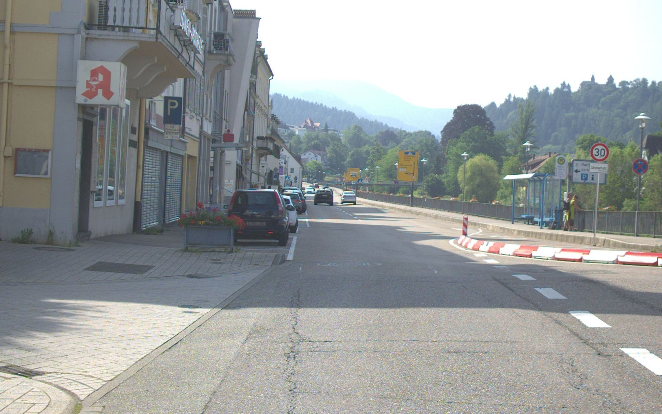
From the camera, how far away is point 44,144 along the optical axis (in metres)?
22.3

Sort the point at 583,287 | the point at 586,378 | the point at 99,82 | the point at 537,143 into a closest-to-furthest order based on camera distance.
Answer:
the point at 586,378 < the point at 583,287 < the point at 99,82 < the point at 537,143

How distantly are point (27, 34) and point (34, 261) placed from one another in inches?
215

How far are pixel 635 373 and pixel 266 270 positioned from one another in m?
10.7

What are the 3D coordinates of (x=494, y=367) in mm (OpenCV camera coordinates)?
(1332, 1315, 9512)

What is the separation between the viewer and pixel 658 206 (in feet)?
120

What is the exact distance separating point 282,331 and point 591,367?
339 centimetres

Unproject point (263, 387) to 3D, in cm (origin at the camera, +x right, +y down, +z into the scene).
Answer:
(-48, 134, 862)

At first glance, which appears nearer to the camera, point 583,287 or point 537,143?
point 583,287

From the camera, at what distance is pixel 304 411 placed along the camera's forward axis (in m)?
7.73

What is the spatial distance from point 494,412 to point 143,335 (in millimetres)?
4662

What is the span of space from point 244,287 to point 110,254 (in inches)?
185

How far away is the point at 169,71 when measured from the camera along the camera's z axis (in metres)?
27.6

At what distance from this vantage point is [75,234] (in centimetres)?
2224

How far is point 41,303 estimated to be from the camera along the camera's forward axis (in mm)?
13573

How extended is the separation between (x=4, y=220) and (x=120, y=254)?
113 inches

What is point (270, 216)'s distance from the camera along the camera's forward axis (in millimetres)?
31111

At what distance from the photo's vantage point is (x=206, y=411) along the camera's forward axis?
7.72 m

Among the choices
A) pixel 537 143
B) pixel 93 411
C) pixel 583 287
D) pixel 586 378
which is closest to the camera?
pixel 93 411

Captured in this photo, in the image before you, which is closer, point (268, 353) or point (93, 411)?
point (93, 411)

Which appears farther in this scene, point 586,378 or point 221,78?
point 221,78

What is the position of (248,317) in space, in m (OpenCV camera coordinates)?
(-0.89, 1.25, 13.02)

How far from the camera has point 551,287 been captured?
659 inches
